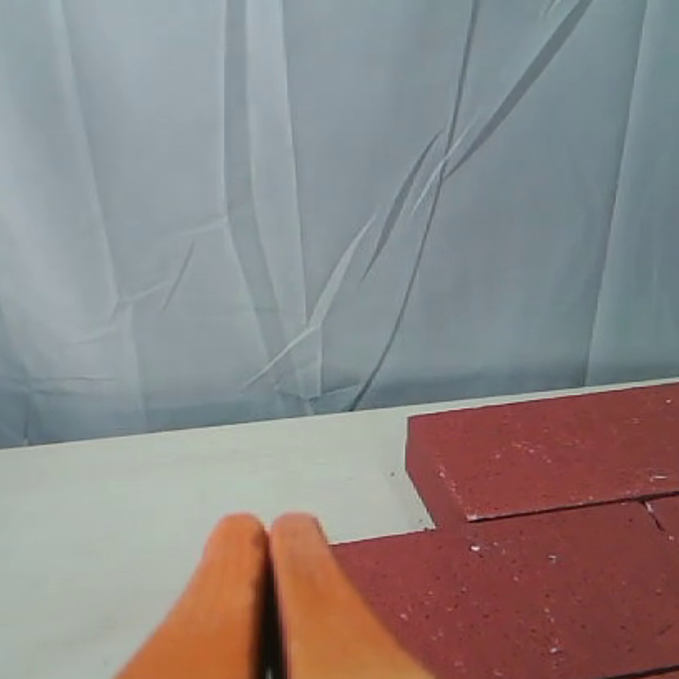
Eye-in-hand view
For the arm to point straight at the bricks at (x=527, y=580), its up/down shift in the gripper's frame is 204 mm down.
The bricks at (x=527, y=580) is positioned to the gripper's right.
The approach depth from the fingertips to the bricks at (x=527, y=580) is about 287 mm.
